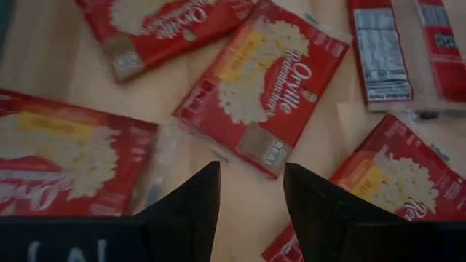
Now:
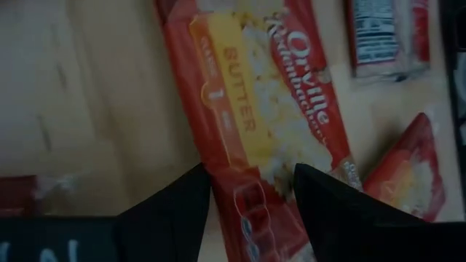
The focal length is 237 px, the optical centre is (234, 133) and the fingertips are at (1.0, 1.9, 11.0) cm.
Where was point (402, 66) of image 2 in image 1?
[422, 105]
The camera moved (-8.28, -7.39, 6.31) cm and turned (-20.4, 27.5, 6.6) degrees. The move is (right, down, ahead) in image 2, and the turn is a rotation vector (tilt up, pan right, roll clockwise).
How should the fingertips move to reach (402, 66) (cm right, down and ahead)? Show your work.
Match in image 1: (422, 105)
Lens distortion: small
With the camera's turn undone = (422, 105) rotated by (20.4, -27.5, -6.6) degrees = (282, 13)
Parallax in x = 282 - 402 = -120 px
Pixels from centre = 282 - 234 = 48 px
Depth = (focal length × move right - pixels from centre × move ahead) / parallax = (237 × (-8.28) - 48 × 6.31) / (-120) = (-1962.36 - 302.88) / (-120) = -2265.24 / (-120) = 18.9 cm
Right of the camera ≈ 13.6 cm
Down from the camera ≈ -5.4 cm
From the fingertips = (right, down, depth) - fingertips = (13.6, -5.4, 18.9) - (1.0, 1.9, 11.0) = (12.6, -7.3, 7.9) cm
Would closing now pinch that exact spot? no
